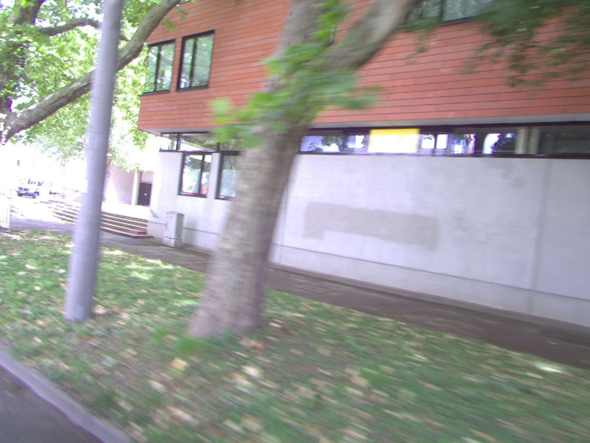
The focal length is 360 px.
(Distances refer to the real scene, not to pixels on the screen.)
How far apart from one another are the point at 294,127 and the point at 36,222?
16284 mm

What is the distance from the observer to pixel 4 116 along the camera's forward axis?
946cm

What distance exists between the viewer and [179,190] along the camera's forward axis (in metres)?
13.8

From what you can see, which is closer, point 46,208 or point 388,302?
point 388,302

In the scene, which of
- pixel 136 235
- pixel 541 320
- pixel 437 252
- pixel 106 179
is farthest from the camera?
pixel 136 235

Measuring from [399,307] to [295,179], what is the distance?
4.51 m

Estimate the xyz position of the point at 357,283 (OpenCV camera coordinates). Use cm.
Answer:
(160, 153, 919)

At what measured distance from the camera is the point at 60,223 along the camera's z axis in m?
16.6

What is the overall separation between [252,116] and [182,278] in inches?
189

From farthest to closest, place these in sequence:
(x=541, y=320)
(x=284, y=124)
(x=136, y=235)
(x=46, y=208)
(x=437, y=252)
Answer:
(x=46, y=208)
(x=136, y=235)
(x=437, y=252)
(x=541, y=320)
(x=284, y=124)

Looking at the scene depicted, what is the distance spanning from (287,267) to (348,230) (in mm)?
2128

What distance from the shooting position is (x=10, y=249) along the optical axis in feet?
25.6

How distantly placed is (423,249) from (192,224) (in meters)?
8.16

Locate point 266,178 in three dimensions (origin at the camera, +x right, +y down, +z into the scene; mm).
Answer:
(-249, -370, 3321)

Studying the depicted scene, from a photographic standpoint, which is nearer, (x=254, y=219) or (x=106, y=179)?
(x=254, y=219)

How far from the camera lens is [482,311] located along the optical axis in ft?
24.1

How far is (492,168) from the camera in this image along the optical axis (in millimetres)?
7858

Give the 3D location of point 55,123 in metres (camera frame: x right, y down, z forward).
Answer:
(-10.39, -4.09, 16.54)

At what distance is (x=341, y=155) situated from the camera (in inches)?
395

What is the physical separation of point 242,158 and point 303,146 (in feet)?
1.91

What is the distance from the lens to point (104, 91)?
392 centimetres

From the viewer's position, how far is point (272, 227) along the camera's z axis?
11.0ft

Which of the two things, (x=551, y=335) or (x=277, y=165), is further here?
(x=551, y=335)
